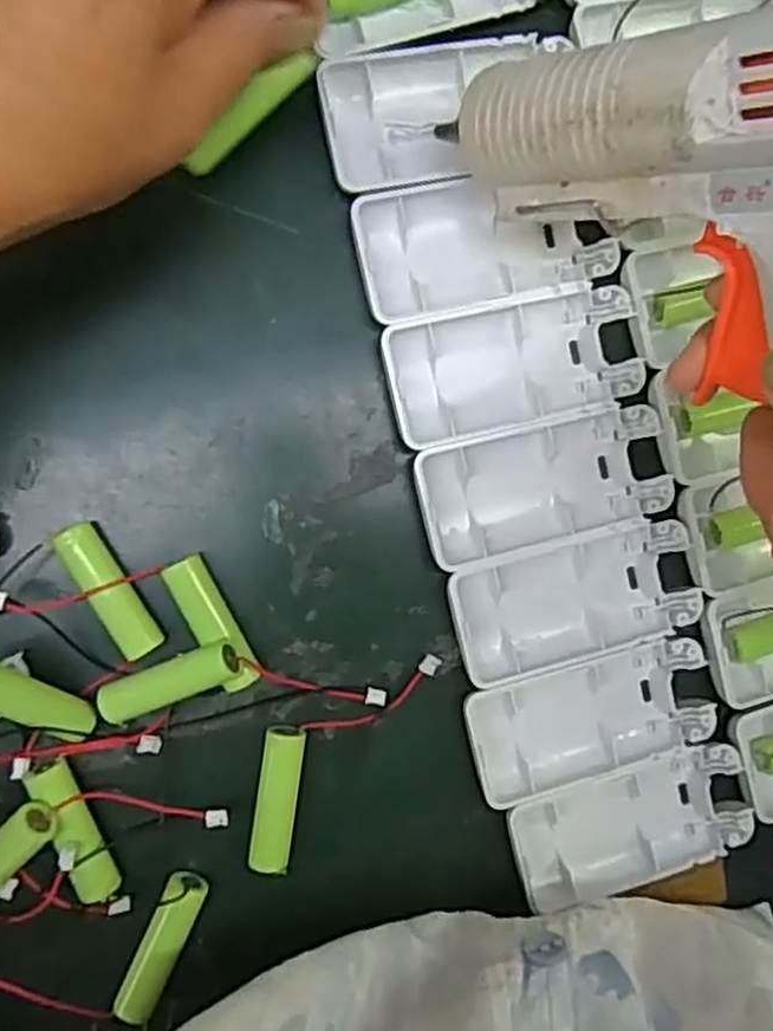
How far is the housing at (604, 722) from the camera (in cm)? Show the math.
Edge pixels: (468, 735), (705, 665)
True span ≈ 9.5 cm
Span in the image = √((705 − 468)² + (735 − 665)²) = 247 px
Focal length ≈ 850 px
Depth = focal length × true span / span in the image = 850 × 9.5 / 247 = 32.7 cm
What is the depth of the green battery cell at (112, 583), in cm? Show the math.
Edge pixels: (68, 527), (148, 654)
True span ≈ 5.1 cm
Span in the image = √((148 − 68)² + (654 − 527)²) = 150 px
Depth = focal length × true span / span in the image = 850 × 5.1 / 150 = 28.9 cm
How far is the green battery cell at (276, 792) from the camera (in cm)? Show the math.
Edge pixels: (288, 726), (266, 875)
True span ≈ 5.5 cm
Span in the image = √((288 − 266)² + (875 − 726)²) = 151 px
Depth = focal length × true span / span in the image = 850 × 5.5 / 151 = 31.0 cm
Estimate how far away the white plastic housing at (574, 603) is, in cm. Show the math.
Edge pixels: (451, 618), (687, 545)
True span ≈ 9.4 cm
Span in the image = √((687 − 451)² + (618 − 545)²) = 247 px
Depth = focal length × true span / span in the image = 850 × 9.4 / 247 = 32.3 cm
